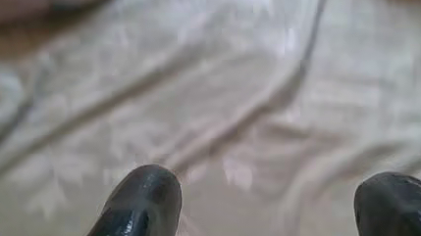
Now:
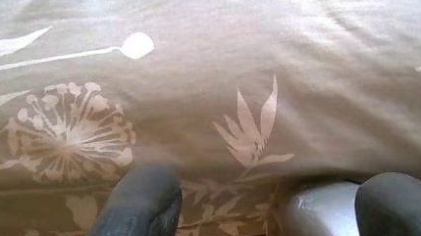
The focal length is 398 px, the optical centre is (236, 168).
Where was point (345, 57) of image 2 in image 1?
out of view
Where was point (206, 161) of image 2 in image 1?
out of view
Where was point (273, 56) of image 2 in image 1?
out of view
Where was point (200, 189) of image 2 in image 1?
out of view
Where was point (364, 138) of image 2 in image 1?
out of view
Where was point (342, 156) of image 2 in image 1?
out of view
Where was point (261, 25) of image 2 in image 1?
out of view
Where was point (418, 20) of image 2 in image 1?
out of view
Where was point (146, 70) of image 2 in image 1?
out of view
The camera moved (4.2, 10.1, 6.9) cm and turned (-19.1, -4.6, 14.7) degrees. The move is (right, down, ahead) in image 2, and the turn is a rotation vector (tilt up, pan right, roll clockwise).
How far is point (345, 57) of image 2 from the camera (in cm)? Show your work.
Match in image 1: out of view, so can't triangulate
Depth: about 27.1 cm
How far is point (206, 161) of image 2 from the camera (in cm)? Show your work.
Match in image 1: out of view, so can't triangulate
Depth: about 28.5 cm
